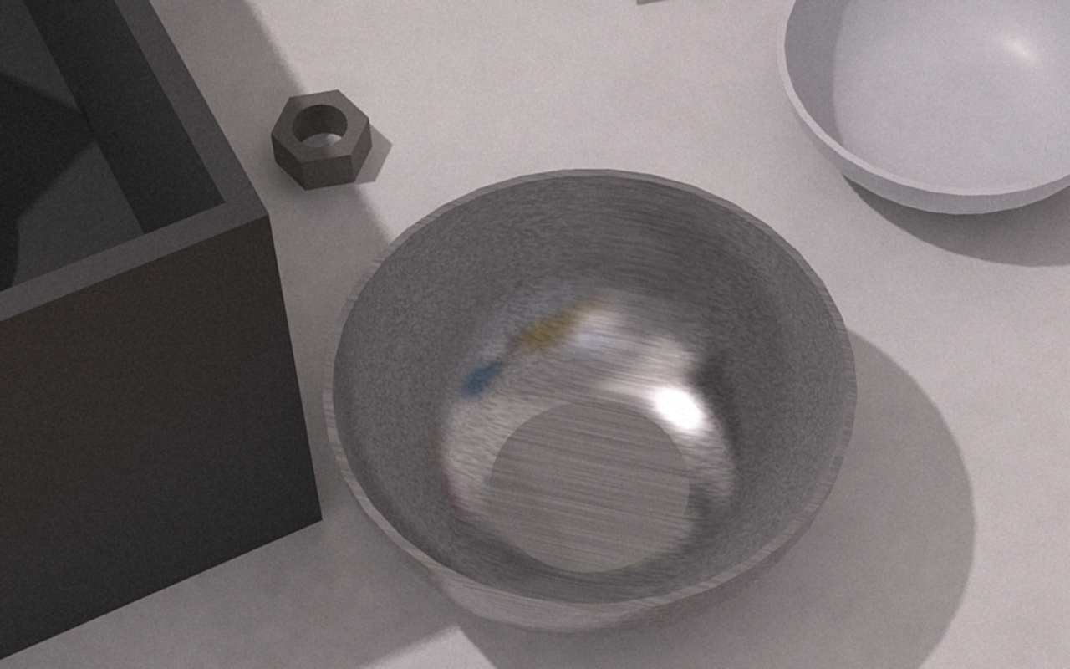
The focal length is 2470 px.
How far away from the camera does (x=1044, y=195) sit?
873mm

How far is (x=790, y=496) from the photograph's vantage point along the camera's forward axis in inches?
31.78

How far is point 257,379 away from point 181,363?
3.2cm

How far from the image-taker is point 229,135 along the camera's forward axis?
93.7 centimetres

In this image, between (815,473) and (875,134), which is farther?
(875,134)

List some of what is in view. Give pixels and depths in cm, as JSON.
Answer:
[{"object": "nut", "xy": [314, 121], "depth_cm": 93.0}]

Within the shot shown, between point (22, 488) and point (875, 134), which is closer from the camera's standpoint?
point (22, 488)

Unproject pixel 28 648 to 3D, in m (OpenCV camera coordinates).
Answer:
(-0.167, 0.104, 0.813)

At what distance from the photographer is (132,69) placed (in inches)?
30.30

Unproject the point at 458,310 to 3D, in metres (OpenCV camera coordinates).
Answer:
(-0.026, -0.008, 0.849)

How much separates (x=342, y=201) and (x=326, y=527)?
0.461 ft

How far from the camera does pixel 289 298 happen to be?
0.89 meters

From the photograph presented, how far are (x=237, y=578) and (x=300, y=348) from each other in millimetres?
95

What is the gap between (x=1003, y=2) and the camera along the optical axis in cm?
94.5

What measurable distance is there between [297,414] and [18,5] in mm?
277

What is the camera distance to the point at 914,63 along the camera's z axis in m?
0.94

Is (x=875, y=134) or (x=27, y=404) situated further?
(x=875, y=134)

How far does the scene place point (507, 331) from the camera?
859mm
